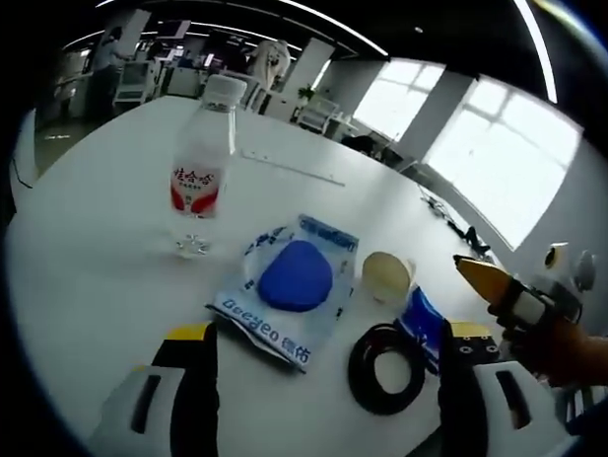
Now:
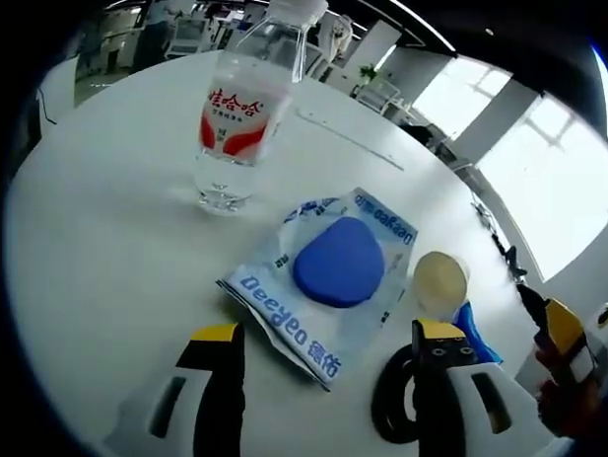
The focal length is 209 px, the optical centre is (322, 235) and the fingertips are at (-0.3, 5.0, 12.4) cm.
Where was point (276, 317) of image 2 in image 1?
[252, 324]
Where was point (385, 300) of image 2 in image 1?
[338, 299]
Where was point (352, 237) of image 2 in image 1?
[301, 255]
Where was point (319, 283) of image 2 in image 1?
[282, 296]
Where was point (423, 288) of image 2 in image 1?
[372, 284]
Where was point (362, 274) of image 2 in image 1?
[314, 283]
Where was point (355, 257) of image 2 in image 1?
[306, 270]
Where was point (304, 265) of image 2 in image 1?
[267, 284]
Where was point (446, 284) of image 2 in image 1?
[392, 277]
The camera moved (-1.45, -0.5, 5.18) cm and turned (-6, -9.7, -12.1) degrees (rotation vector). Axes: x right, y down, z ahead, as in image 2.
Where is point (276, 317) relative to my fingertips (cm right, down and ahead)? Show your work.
Same point in image 1: (252, 324)
Lens distortion: too large to triangulate
Depth ≈ 11.9 cm
Right of the camera ≈ -2.8 cm
Down from the camera ≈ 5.0 cm
Offset = (right, down, depth) − fingertips = (-2.8, 5.0, 11.9) − (-0.3, 5.0, 12.4) = (-2.5, 0.0, -0.5) cm
Is that point where the fingertips would close? maybe
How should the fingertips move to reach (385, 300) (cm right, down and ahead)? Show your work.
Same point in image 1: (338, 299)
Lens distortion: too large to triangulate
Depth ≈ 18.2 cm
Right of the camera ≈ 5.9 cm
Down from the camera ≈ 6.0 cm
Offset = (right, down, depth) − fingertips = (5.9, 6.0, 18.2) − (-0.3, 5.0, 12.4) = (6.2, 1.0, 5.8) cm
Is that point where the fingertips would close? no
